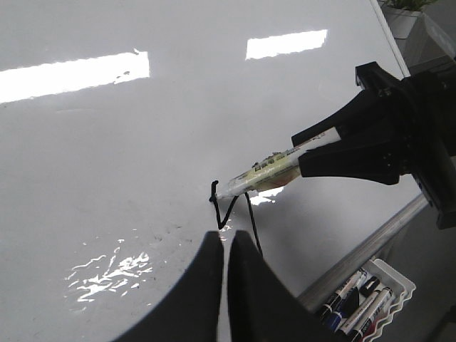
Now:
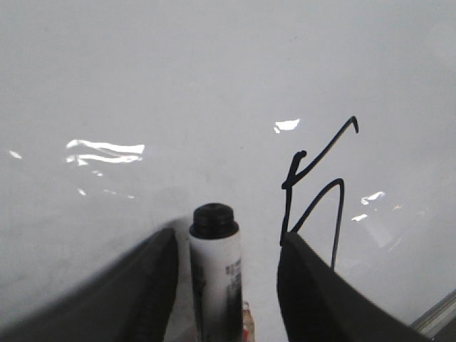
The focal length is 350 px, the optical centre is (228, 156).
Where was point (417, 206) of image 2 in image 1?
[301, 195]
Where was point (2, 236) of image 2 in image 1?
[93, 244]
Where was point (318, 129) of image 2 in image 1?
[219, 169]
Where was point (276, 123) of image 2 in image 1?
[196, 171]
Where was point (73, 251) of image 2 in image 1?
[121, 246]
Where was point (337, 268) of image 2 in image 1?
[261, 238]
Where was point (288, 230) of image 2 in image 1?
[222, 221]
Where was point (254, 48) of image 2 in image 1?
[173, 143]
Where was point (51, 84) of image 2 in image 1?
[97, 181]
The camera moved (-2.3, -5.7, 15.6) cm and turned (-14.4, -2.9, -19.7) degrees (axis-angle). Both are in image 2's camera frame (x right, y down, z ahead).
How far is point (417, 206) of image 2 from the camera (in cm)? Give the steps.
Match in image 1: (301, 195)
Lens distortion: small
With the camera's turn undone = (301, 195) rotated by (14.4, 2.9, 19.7) degrees = (316, 134)
Parallax in x = 316 - 417 = -101 px
Pixels from centre = 316 - 228 = 88 px
Depth = (focal length · move right - pixels from centre · move ahead) / parallax = (350 · (-2.3) - 88 · 15.6) / (-101) = (-805 - 1372.8) / (-101) = -2177.8 / (-101) = 21.6 cm
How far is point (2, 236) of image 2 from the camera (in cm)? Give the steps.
Match in image 1: (93, 244)
Lens distortion: small
With the camera's turn undone = (93, 244) rotated by (14.4, 2.9, 19.7) degrees = (108, 110)
Parallax in y = 110 - 236 = -126 px
Pixels from centre = 110 - 156 = -46 px
Depth = (focal length · move down - pixels from centre · move ahead) / parallax = (350 · (-5.7) - (-46) · 15.6) / (-126) = (-1995 - (-717.6)) / (-126) = -1277.4 / (-126) = 10.1 cm
